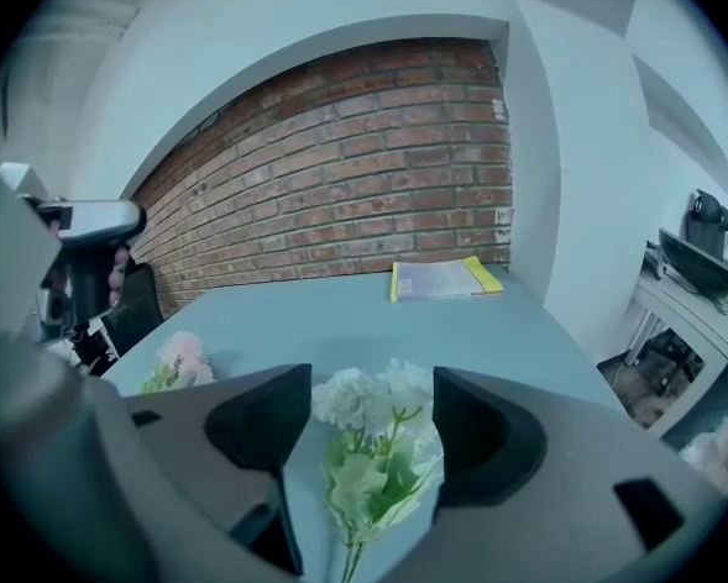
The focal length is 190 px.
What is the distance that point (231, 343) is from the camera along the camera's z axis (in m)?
0.381

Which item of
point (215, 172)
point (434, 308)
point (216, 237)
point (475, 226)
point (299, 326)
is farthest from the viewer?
point (216, 237)

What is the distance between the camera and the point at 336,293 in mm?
519

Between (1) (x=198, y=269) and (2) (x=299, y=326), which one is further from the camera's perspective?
(1) (x=198, y=269)

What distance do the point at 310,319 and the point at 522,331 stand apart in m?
0.425

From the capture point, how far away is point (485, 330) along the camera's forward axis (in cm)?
28.7

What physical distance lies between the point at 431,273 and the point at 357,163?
1.208 feet

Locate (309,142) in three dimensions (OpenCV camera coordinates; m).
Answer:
(-0.162, -0.428, 0.437)

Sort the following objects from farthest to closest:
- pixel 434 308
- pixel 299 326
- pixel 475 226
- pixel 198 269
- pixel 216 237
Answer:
pixel 198 269
pixel 216 237
pixel 475 226
pixel 299 326
pixel 434 308

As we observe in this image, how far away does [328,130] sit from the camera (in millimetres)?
414

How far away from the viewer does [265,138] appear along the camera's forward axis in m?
0.444

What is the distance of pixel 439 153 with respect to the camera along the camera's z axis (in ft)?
1.307

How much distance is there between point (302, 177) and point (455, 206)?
0.459m

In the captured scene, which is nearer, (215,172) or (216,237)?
(215,172)

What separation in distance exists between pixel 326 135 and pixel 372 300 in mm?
479

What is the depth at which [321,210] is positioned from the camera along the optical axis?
0.533m

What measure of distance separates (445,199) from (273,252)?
59.4 cm

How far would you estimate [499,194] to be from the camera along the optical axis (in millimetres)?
412

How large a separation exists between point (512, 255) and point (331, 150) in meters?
0.620

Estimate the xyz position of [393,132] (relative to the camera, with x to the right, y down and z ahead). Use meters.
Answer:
(0.076, -0.419, 0.393)

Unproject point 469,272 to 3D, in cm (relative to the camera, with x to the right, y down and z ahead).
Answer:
(27.7, -4.8, 45.1)

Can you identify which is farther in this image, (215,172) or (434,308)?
(215,172)

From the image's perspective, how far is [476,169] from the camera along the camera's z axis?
1.300ft
